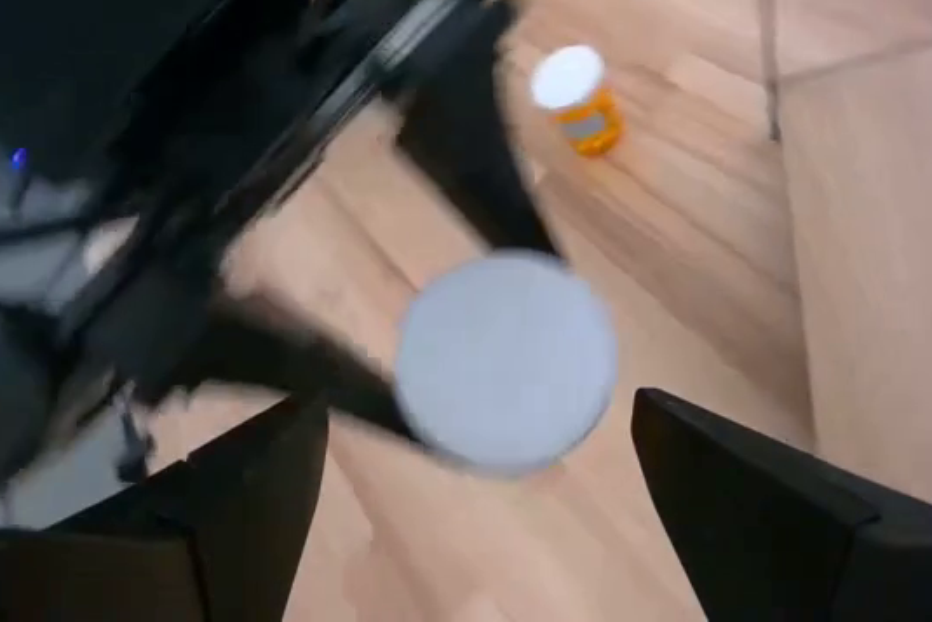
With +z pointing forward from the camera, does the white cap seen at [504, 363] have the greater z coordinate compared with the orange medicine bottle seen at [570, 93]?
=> no
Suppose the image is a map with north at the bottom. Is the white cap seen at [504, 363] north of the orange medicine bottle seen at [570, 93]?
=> yes
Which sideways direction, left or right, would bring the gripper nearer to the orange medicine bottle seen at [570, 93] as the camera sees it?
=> right
